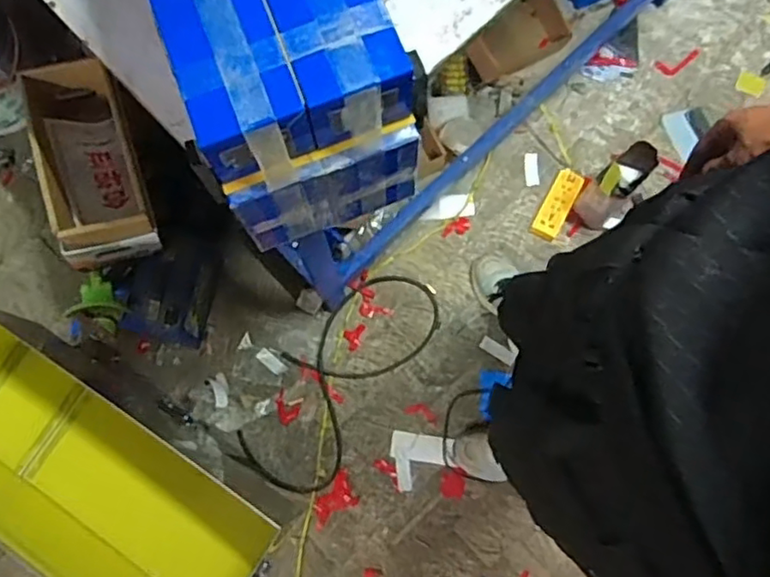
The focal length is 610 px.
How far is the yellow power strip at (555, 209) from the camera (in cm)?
148.3
